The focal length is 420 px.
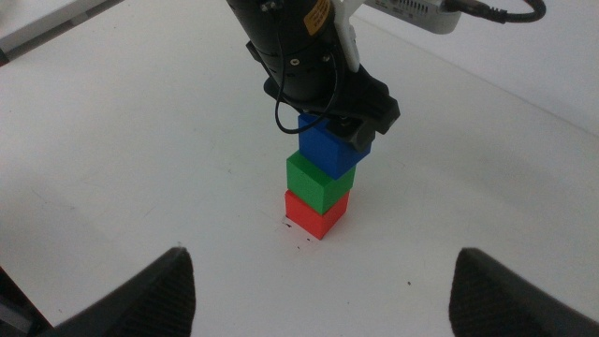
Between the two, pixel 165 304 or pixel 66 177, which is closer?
pixel 165 304

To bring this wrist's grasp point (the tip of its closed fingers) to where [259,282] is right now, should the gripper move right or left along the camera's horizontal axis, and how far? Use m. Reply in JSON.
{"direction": "left", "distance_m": 0.042}

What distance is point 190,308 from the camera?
0.114m

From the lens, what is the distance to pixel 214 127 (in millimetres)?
563

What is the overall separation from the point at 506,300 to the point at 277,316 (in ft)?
1.158

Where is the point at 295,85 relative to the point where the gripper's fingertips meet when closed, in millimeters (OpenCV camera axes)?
(-6, -91, 176)

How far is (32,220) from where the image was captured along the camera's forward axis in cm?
47.0

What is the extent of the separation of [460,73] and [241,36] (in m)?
0.350

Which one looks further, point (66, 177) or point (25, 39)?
point (25, 39)

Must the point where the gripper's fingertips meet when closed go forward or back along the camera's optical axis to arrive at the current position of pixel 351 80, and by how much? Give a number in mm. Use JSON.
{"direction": "forward", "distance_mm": 184}

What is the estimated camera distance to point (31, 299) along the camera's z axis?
42.0 cm

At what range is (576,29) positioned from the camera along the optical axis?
1.664 ft

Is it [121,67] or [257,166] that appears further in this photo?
[121,67]

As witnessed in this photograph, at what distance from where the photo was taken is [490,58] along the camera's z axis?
59.8 centimetres

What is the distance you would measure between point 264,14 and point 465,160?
0.406 m

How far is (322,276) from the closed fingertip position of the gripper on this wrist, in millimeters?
337

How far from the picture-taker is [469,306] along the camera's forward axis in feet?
0.353

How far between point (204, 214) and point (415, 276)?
0.791 feet

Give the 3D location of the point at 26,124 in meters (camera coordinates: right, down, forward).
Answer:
(-0.347, -0.061, 0.553)

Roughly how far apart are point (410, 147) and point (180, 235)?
0.314 metres

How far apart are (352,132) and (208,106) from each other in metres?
0.309

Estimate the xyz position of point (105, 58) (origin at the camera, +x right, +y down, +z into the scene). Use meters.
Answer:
(-0.280, -0.167, 0.634)

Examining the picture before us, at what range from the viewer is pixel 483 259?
0.350 feet

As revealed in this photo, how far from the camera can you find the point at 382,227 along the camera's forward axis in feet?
1.589

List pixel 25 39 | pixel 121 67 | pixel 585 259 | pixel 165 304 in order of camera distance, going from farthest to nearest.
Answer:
pixel 25 39 > pixel 121 67 > pixel 585 259 > pixel 165 304

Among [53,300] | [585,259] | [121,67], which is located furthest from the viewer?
[121,67]

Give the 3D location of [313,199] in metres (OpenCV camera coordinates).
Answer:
(0.019, 0.029, 0.413)
